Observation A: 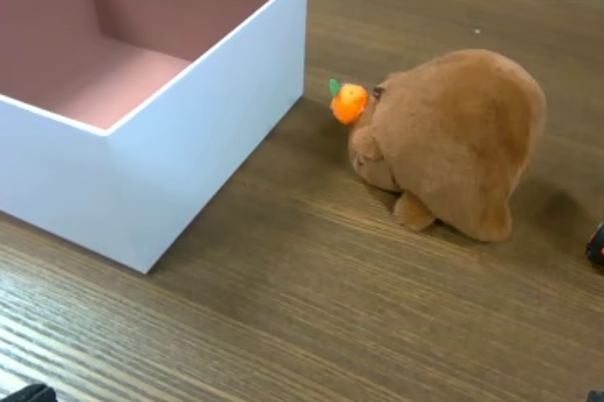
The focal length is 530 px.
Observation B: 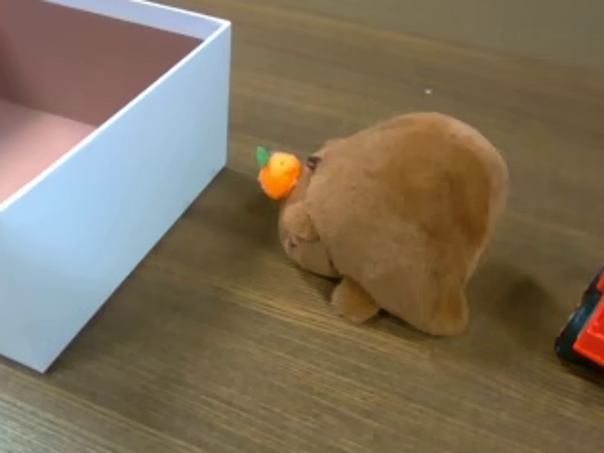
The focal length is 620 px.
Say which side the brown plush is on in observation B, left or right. Right.
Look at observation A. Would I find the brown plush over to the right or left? Right.
